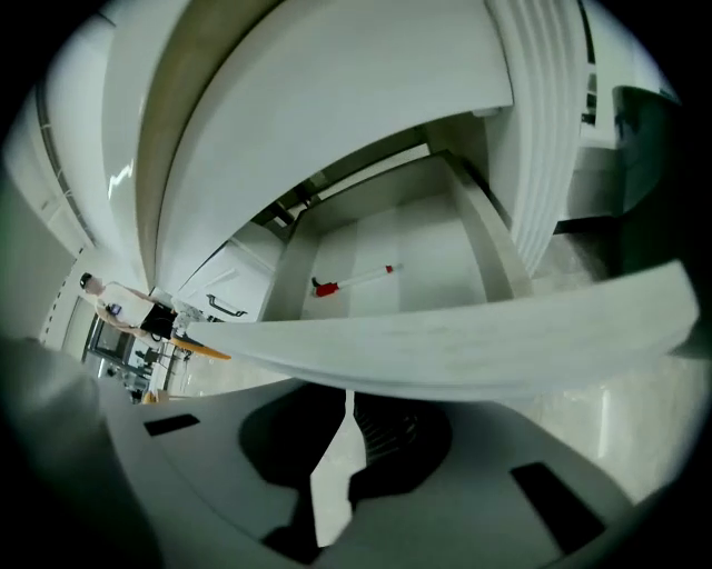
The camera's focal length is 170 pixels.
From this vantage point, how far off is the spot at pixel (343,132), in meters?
0.071 meters.
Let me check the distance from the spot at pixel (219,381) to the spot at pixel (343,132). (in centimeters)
189.8 centimeters.
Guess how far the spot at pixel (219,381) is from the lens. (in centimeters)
116.4 centimeters.
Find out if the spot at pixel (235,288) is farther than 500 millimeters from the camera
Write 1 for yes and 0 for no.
0
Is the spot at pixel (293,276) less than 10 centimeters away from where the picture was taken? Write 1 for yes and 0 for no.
0
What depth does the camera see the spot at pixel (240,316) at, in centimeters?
47.9 centimeters.
